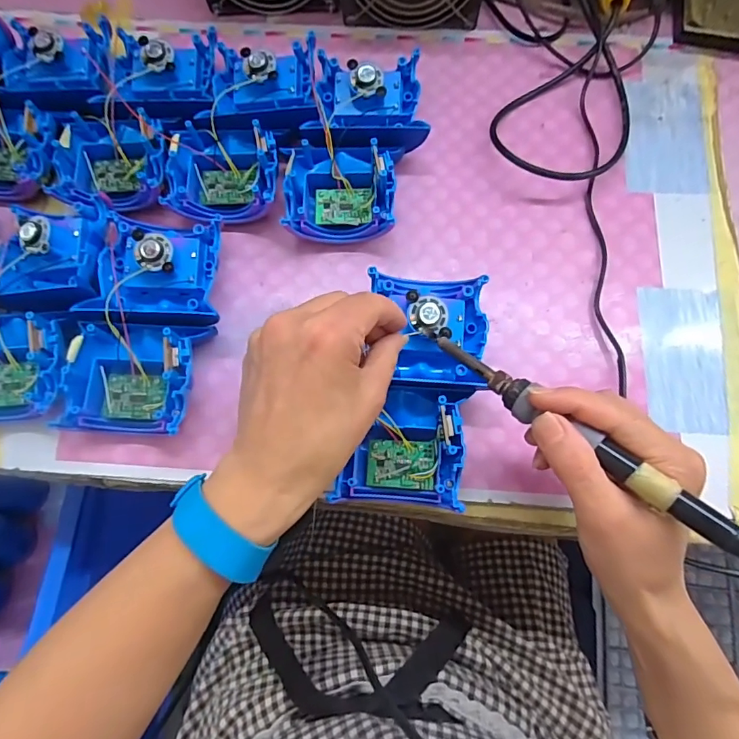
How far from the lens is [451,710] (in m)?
0.36

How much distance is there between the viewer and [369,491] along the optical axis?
300 mm

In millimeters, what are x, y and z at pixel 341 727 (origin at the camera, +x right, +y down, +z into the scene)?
(-19, 237, 309)

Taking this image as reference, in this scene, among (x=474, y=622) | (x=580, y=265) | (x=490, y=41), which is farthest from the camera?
(x=474, y=622)

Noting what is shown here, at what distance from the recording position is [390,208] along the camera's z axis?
344mm

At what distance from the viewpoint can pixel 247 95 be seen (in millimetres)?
383

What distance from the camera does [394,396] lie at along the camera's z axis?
31.9 cm

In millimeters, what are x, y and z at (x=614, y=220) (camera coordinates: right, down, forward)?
(192, -116, 366)

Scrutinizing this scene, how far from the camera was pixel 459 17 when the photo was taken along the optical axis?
0.41m

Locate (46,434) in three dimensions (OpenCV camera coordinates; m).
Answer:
(-0.227, 0.045, 0.328)

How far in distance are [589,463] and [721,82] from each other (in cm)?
39.6

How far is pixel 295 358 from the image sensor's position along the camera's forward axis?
21.4 centimetres

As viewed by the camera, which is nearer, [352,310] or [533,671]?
[352,310]

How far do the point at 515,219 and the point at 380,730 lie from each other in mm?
370

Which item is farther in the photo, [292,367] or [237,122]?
[237,122]

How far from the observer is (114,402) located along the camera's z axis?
31.4 centimetres

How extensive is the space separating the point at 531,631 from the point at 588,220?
1.279 ft

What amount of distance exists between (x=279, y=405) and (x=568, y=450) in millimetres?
140

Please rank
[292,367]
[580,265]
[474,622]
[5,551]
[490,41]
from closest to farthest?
1. [292,367]
2. [580,265]
3. [490,41]
4. [474,622]
5. [5,551]

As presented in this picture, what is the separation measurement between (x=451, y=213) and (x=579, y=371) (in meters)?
0.16

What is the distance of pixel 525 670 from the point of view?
434 millimetres

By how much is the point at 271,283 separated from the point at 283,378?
163mm
